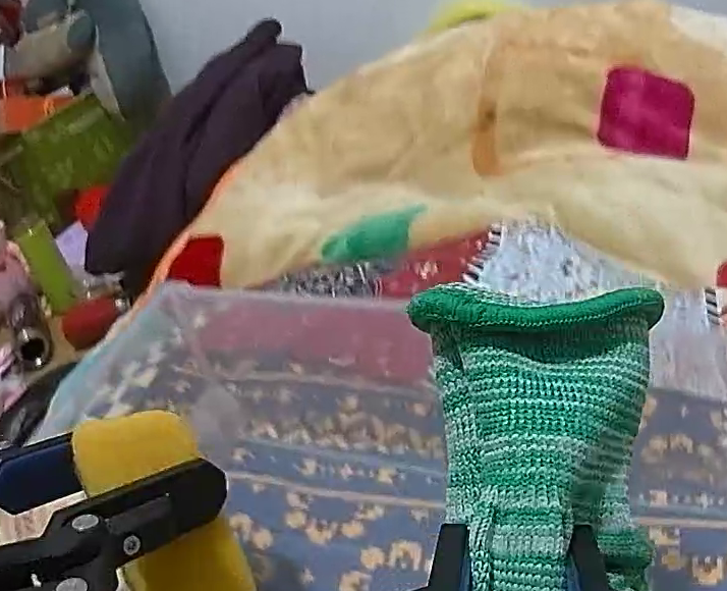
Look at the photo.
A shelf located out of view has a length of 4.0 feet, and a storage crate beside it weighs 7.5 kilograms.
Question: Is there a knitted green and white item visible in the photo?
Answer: Yes, a knitted green and white item is visible.

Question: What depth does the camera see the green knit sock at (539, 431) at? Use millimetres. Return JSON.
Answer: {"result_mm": 108}

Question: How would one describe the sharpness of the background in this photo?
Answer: Somewhat soft and blurry.

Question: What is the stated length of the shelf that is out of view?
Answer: 4.0 feet.

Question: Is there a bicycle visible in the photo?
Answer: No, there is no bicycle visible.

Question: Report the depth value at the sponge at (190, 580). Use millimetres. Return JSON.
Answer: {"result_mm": 156}

